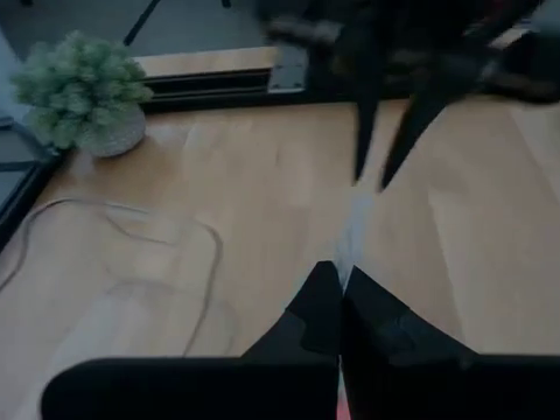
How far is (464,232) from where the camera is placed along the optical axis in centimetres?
36.9

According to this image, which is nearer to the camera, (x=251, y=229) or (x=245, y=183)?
(x=251, y=229)

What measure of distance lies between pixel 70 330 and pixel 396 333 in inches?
14.82

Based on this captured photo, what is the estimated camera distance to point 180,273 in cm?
38.4

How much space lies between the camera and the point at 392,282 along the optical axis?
13.55 inches

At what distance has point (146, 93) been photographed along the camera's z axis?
47.9 centimetres

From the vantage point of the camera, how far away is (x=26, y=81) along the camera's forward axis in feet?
1.389

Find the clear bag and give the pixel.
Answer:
(349, 244)

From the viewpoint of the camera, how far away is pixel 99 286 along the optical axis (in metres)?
0.387

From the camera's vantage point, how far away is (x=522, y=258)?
1.120 ft

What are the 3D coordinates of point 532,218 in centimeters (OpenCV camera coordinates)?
(25.7, 0.9, 36.8)

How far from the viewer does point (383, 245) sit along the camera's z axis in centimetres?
37.2

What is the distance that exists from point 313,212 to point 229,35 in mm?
2391

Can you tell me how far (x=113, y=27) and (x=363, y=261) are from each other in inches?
119.26

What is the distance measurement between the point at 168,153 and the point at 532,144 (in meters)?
0.459

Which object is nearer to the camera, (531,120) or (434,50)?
(434,50)

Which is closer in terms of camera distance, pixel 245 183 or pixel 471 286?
pixel 471 286

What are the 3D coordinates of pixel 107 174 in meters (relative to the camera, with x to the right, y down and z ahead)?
(-0.222, -0.046, 0.500)
